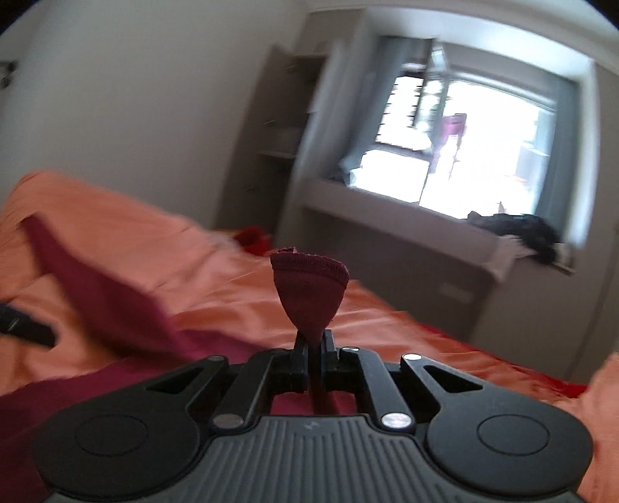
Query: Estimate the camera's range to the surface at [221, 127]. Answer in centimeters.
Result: Depth: 183 centimeters.
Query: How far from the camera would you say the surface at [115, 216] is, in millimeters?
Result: Approximately 687 millimeters.
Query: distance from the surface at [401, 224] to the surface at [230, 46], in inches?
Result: 69 inches or so.
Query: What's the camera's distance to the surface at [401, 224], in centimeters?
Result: That's 171 centimeters.
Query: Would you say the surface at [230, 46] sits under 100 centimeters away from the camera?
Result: no
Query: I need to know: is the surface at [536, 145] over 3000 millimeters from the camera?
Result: no
